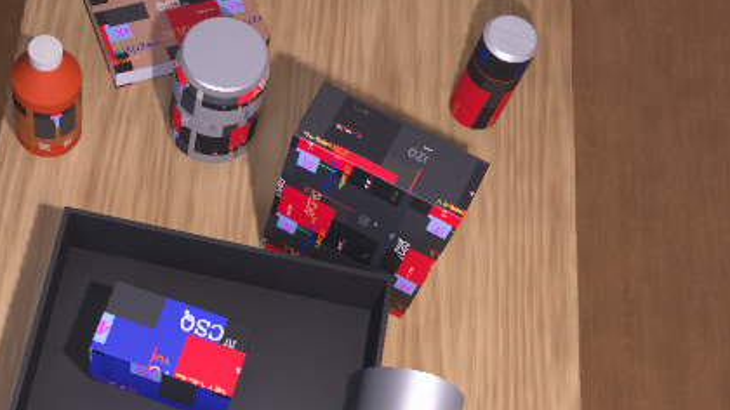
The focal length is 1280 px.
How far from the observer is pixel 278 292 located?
3.934ft

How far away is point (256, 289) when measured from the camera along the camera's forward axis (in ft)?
3.924

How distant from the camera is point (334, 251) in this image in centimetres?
116.2

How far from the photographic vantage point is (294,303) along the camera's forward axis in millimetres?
1197

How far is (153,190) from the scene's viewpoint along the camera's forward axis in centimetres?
122.4

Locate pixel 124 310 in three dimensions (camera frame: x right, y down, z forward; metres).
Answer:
(-0.205, 0.090, 1.077)

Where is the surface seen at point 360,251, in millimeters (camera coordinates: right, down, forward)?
(-4, 41, 1141)

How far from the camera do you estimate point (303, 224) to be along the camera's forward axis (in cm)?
114.8

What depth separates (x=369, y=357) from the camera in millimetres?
1153

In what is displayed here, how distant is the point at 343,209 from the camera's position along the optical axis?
1095mm

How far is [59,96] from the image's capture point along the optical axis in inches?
44.65
